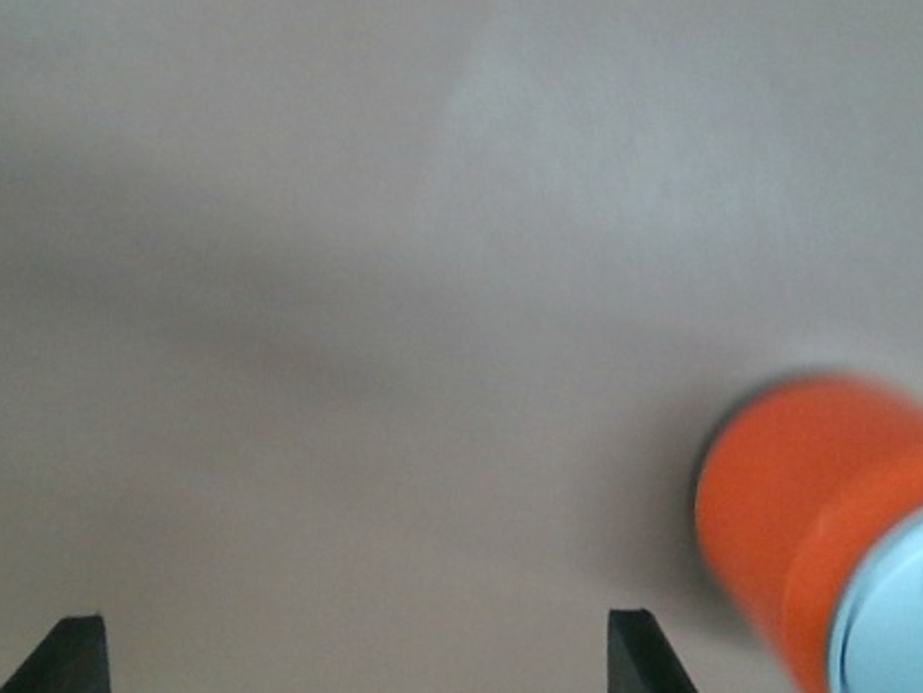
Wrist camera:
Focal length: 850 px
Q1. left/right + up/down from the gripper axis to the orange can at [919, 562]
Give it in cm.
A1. Shift 24.6 cm to the right and 8.0 cm down.

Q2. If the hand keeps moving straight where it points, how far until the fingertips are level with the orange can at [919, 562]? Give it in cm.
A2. I'd say 21.5 cm.

